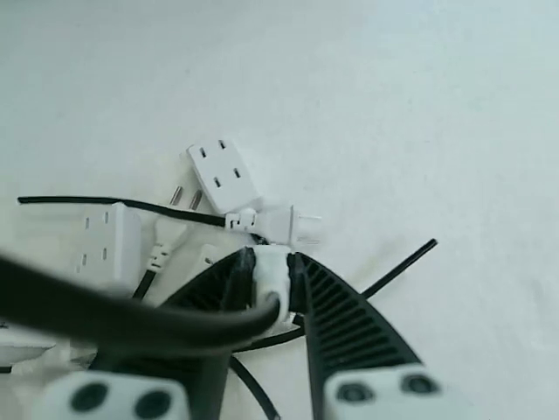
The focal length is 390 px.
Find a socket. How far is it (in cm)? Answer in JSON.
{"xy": [223, 175], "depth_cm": 22.3}
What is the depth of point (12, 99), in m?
0.288
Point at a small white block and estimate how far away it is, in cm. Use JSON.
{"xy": [272, 276], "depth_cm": 12.6}
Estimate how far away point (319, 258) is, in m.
0.216
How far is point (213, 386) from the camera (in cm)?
8.9
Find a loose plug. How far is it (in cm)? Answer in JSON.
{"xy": [284, 224], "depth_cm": 21.6}
